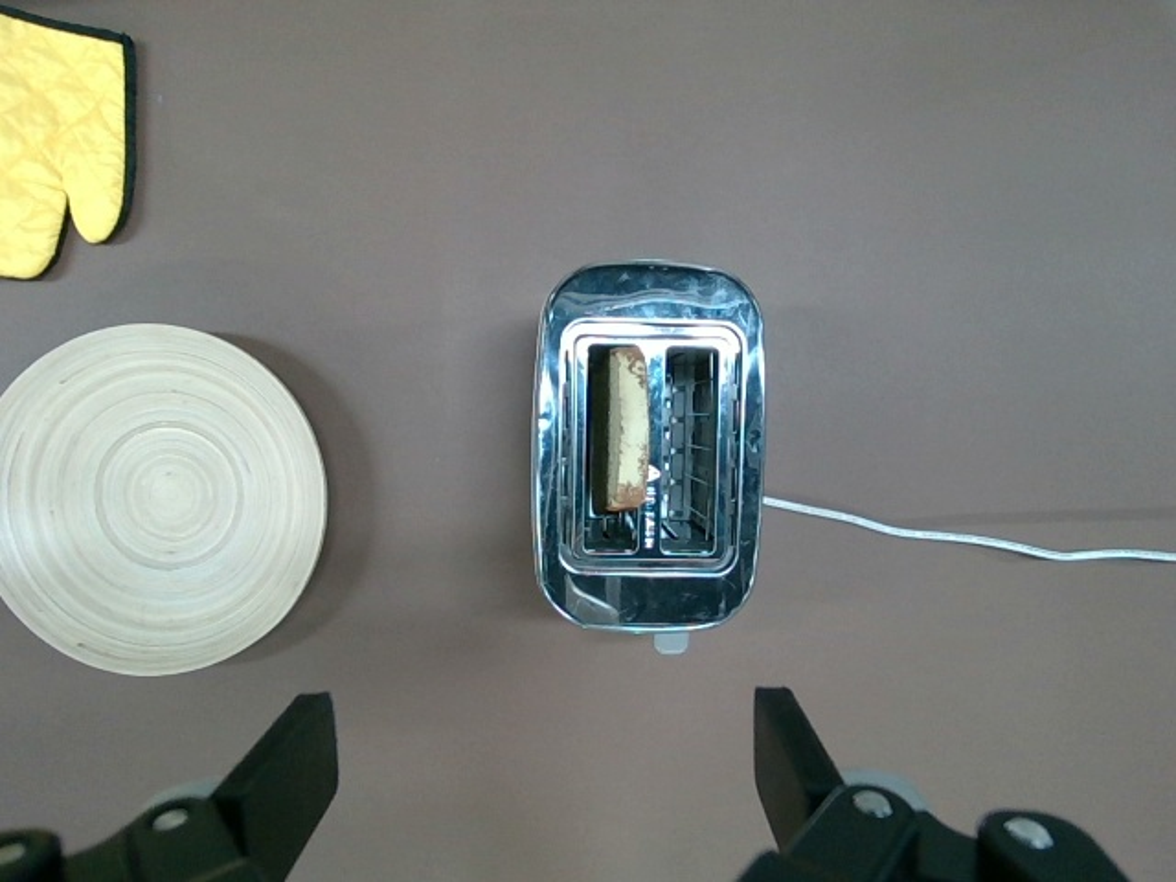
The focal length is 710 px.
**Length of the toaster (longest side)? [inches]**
9.8 inches

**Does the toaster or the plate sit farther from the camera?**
The plate

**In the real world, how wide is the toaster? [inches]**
6.1 inches

